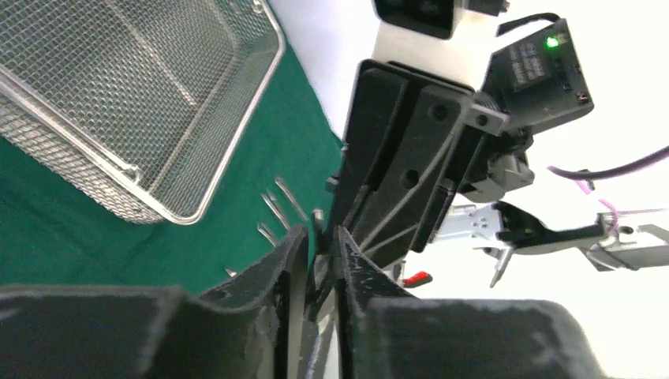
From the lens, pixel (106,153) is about 0.247 m away.
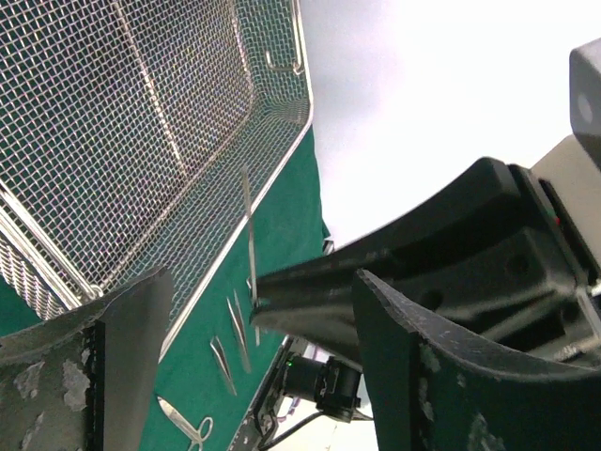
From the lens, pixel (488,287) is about 0.152 m away.
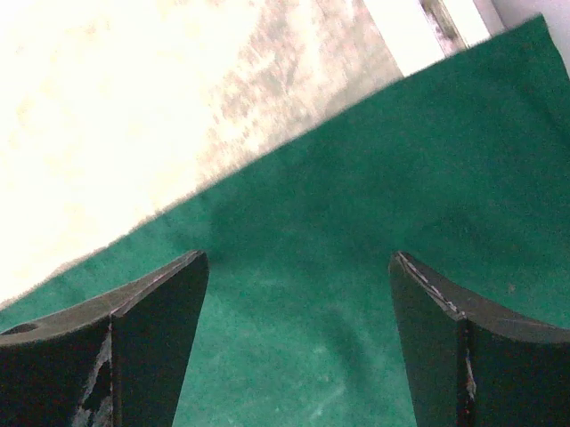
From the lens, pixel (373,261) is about 0.153 m away.
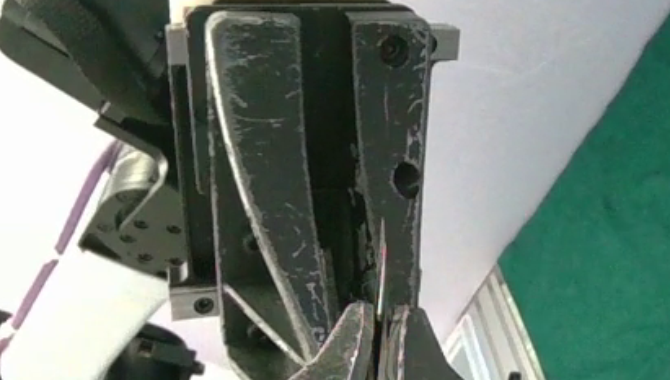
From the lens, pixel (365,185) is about 0.178 m away.
